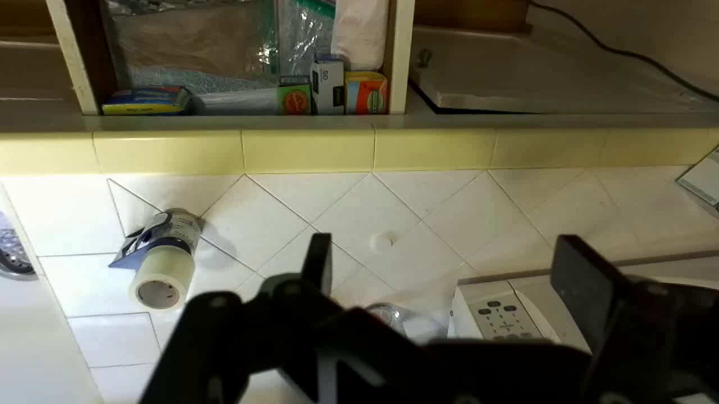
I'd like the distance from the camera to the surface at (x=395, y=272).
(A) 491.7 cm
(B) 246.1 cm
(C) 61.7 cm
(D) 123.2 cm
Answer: (C)
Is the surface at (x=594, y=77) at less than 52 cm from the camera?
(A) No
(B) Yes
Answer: (A)
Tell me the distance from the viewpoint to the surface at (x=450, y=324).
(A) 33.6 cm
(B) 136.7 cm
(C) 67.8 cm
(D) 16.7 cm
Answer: (C)
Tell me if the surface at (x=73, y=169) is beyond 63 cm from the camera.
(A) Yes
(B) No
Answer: (B)
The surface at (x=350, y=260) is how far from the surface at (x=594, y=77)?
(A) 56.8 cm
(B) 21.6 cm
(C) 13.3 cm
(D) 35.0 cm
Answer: (A)
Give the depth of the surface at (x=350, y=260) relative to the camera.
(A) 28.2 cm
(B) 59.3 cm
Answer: (B)
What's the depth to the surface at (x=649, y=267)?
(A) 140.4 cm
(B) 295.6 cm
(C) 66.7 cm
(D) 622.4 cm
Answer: (C)
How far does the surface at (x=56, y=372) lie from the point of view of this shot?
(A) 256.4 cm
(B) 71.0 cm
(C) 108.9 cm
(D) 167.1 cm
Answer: (B)
